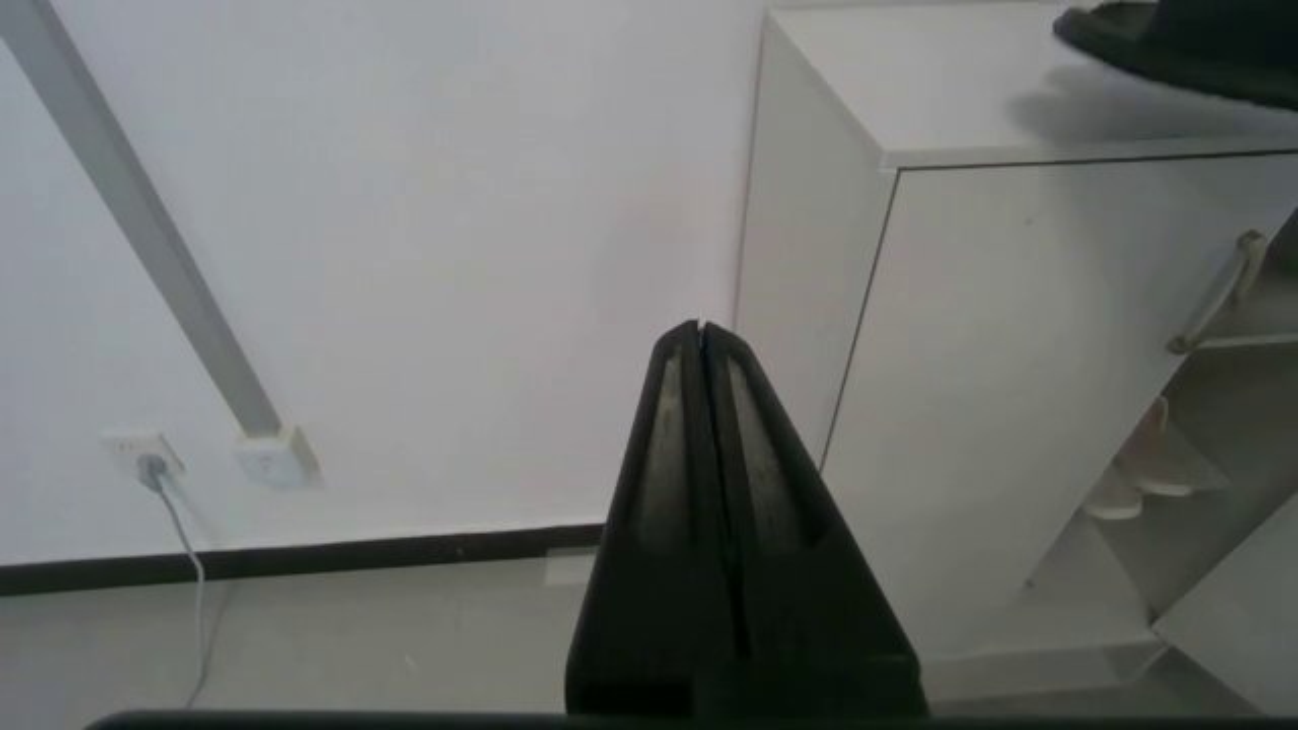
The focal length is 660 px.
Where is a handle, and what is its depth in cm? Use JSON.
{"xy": [1250, 246], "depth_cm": 42.7}
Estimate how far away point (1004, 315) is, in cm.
44.8
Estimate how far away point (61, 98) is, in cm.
59.2
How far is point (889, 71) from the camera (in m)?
0.460
